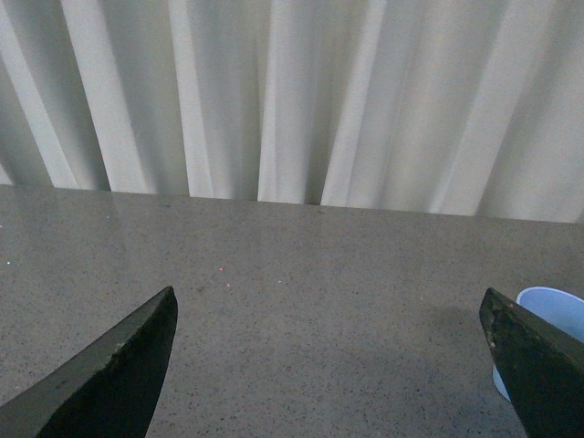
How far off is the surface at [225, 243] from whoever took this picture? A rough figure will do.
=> about 571 millimetres
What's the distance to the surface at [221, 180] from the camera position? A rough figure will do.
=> about 675 millimetres
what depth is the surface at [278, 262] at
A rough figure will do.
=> about 536 millimetres
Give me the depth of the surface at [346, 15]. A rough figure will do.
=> about 528 millimetres
